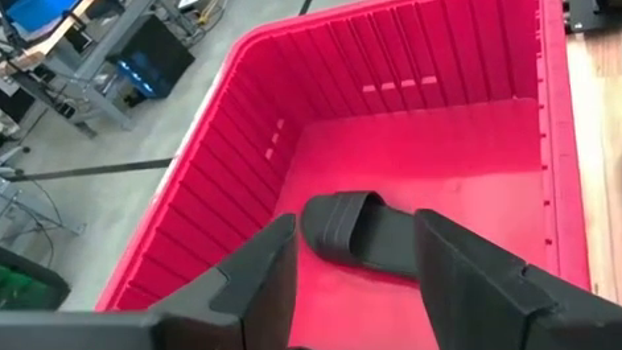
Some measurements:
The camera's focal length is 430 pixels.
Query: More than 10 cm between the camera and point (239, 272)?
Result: No
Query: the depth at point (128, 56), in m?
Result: 3.110 m or so.
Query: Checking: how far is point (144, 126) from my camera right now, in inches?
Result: 127.8 in.
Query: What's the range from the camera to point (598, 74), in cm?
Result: That's 57.9 cm.
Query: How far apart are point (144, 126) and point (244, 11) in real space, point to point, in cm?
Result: approx 128.8 cm
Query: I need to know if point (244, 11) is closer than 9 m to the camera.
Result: Yes
